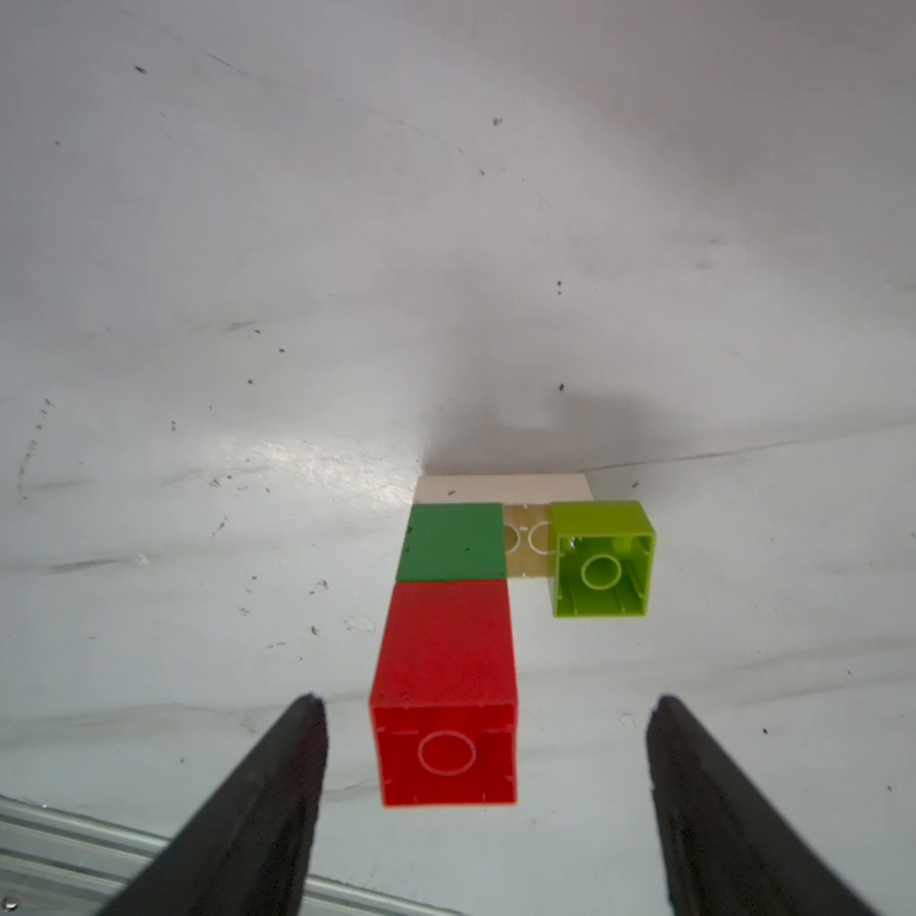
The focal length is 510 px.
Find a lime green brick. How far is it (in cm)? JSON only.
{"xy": [601, 539], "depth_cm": 16.8}
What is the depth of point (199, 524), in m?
0.21
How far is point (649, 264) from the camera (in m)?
0.17
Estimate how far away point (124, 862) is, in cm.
28.8
